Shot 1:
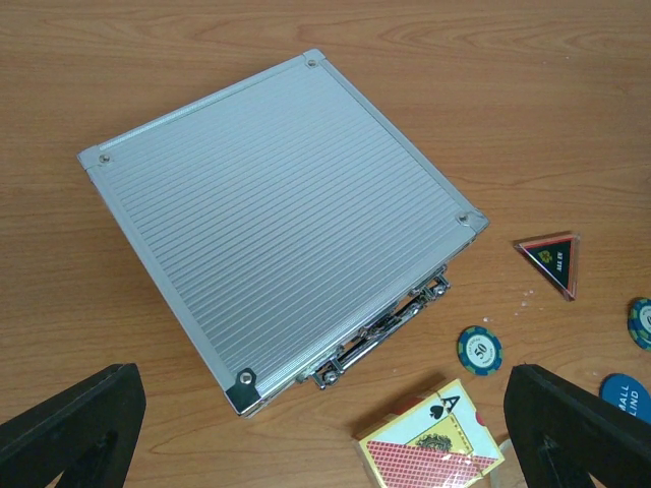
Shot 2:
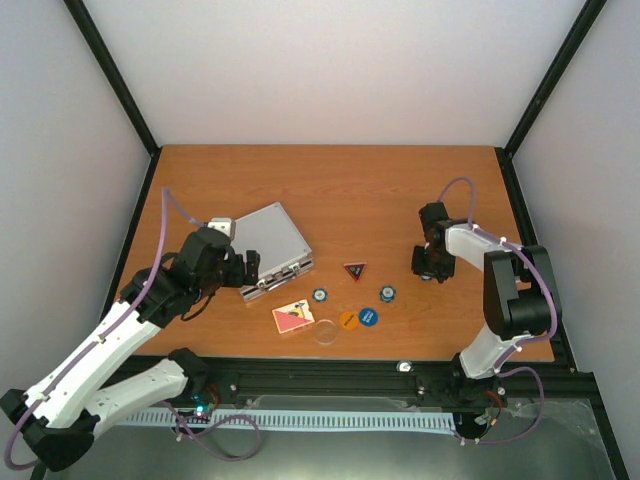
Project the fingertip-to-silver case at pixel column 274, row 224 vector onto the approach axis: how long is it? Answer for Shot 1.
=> It's 0.165 m.
